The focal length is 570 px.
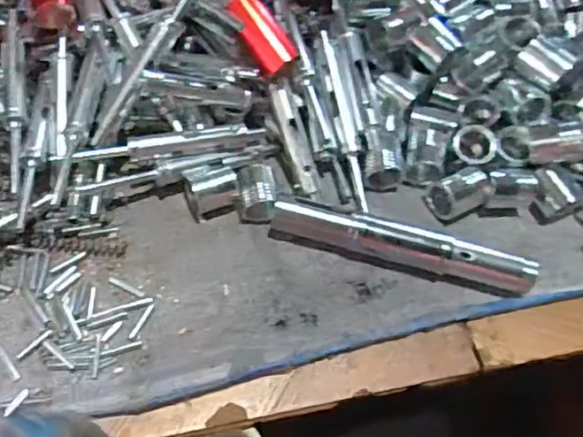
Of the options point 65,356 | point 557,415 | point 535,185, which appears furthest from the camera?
point 557,415

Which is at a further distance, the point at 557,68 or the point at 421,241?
the point at 557,68

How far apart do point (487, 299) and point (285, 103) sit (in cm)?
20.3

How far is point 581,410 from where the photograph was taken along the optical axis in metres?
0.76

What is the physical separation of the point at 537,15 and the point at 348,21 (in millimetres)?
148

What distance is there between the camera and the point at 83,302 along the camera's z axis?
370mm

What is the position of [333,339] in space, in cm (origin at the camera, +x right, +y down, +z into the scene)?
(2.7, 8.2, 38.8)

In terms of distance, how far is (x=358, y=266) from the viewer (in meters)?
0.42

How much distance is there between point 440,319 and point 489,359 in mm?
43

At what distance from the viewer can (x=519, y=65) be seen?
0.47 m

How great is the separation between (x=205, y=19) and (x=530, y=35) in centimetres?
24.0

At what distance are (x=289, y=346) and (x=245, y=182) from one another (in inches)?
4.83

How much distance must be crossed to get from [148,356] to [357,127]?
0.752ft

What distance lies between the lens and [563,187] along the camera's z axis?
460mm

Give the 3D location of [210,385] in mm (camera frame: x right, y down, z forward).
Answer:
(-53, 109, 360)

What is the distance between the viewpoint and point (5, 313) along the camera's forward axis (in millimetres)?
358

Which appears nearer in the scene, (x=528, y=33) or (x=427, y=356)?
(x=427, y=356)

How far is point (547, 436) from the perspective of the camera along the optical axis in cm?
78.8

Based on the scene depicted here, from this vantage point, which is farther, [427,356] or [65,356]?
[427,356]

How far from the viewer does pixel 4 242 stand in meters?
0.38

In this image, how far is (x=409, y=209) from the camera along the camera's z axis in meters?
0.45

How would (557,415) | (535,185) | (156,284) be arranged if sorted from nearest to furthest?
1. (156,284)
2. (535,185)
3. (557,415)

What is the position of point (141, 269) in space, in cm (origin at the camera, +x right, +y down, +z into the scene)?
(-10.8, 3.7, 39.2)
